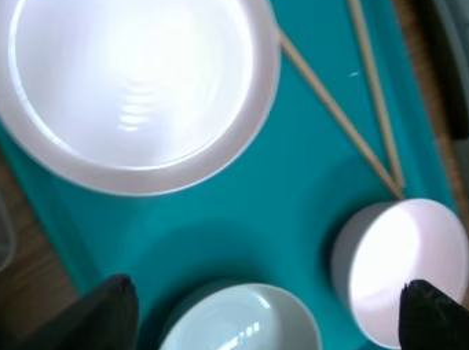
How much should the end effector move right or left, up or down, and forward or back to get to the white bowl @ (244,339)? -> left by 2.0 cm; down by 21.7 cm; forward by 16.9 cm
